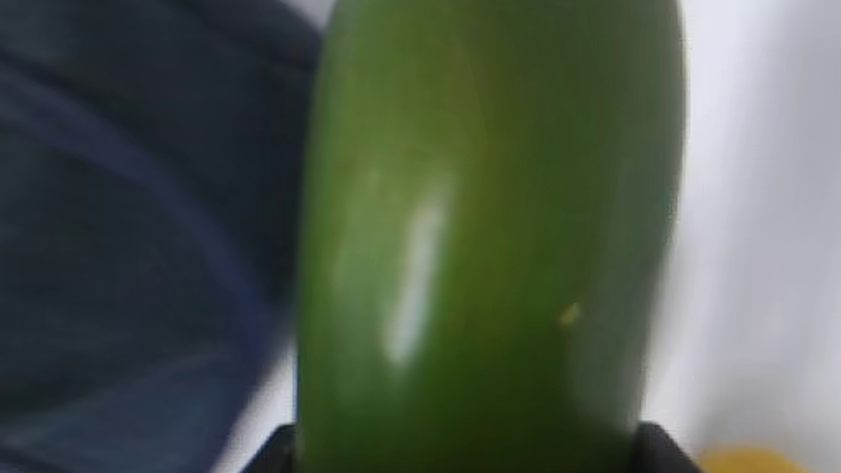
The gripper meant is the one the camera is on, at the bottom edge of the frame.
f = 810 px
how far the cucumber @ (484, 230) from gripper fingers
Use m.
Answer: Approximately 0.05 metres.
